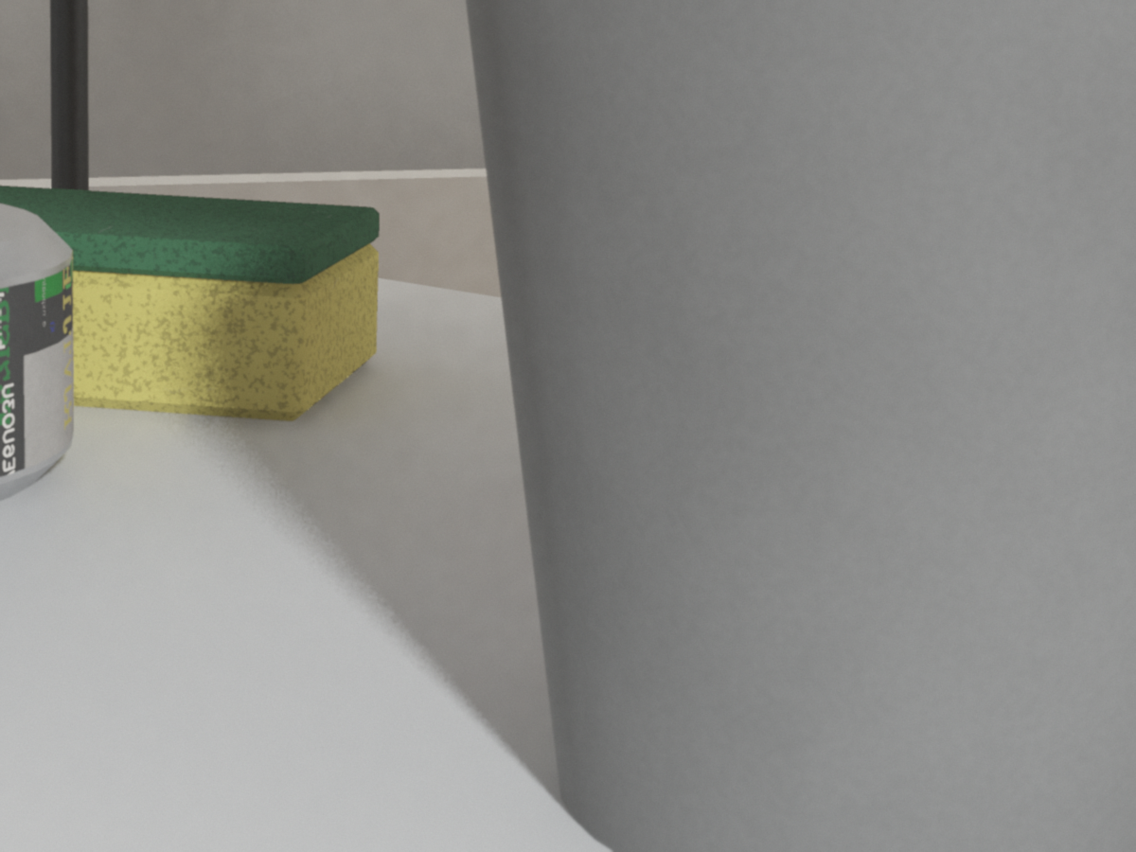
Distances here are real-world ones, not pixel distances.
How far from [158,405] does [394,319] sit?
102 mm

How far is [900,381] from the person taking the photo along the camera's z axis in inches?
6.58

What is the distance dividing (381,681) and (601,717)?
0.051m

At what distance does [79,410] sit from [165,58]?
3.067 meters

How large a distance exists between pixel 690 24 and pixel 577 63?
0.47 inches

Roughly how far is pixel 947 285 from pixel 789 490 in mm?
20

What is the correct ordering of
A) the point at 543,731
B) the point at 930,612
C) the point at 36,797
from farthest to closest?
1. the point at 543,731
2. the point at 36,797
3. the point at 930,612

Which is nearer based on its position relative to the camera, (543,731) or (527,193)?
(527,193)

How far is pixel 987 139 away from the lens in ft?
0.525

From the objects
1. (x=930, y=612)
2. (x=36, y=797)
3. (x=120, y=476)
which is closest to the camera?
(x=930, y=612)

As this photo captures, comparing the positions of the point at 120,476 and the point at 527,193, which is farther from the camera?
the point at 120,476

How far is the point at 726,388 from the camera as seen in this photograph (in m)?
0.172

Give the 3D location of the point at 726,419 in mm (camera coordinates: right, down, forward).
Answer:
(12, 0, 173)

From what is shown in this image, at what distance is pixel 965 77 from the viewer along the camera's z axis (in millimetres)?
158

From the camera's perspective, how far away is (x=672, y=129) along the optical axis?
0.549ft

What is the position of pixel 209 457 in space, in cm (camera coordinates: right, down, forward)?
(-5.3, 0.5, 33.2)

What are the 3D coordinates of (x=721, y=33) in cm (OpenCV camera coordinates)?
(1.1, -2.8, 16.2)

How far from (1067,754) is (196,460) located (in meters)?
0.178

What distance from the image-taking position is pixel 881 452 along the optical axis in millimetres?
169

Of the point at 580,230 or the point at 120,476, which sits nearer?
the point at 580,230

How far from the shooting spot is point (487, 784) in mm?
210

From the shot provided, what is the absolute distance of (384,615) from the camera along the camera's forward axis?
0.852ft

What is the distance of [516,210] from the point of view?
0.608 ft
